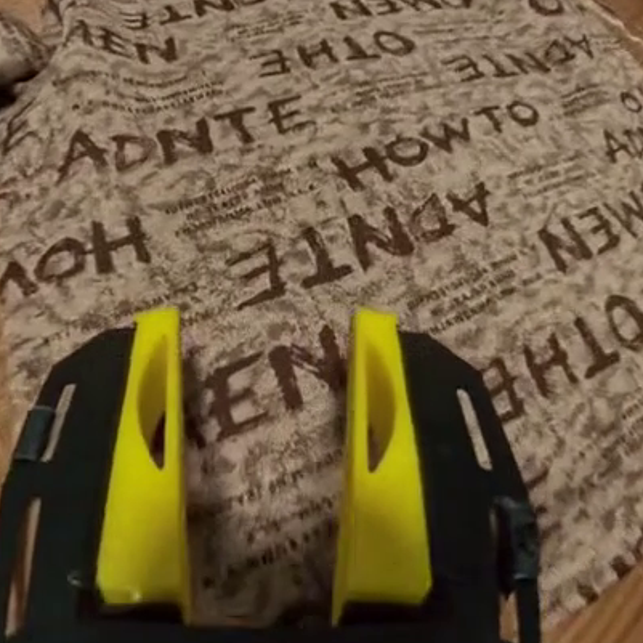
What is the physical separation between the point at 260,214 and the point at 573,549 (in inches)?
10.79

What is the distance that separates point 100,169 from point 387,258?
203 millimetres

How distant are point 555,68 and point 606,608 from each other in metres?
0.463

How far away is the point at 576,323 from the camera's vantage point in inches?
10.78

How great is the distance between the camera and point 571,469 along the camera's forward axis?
236 millimetres

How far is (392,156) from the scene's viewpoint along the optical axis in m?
0.312

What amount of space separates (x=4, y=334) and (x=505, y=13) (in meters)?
0.570

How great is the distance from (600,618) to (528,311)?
19.5cm

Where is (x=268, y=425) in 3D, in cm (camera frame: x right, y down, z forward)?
(-2.6, 5.3, 22.5)

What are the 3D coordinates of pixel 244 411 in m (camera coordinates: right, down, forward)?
(-0.039, 0.046, 0.226)

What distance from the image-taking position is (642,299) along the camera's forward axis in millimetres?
292

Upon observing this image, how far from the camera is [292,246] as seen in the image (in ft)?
0.892

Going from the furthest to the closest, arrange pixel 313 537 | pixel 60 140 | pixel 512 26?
1. pixel 512 26
2. pixel 60 140
3. pixel 313 537

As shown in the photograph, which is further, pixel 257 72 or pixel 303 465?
pixel 257 72

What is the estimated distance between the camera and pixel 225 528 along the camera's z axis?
0.658ft

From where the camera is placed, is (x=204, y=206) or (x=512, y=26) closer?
(x=204, y=206)

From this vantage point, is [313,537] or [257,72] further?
[257,72]

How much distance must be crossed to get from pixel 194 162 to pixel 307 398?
177mm

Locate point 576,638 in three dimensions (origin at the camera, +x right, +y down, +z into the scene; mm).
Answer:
(155, 182, 204)

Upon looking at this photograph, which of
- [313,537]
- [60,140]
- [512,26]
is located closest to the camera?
[313,537]

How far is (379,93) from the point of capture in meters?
0.339

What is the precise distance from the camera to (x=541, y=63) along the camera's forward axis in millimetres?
389

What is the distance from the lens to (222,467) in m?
0.213
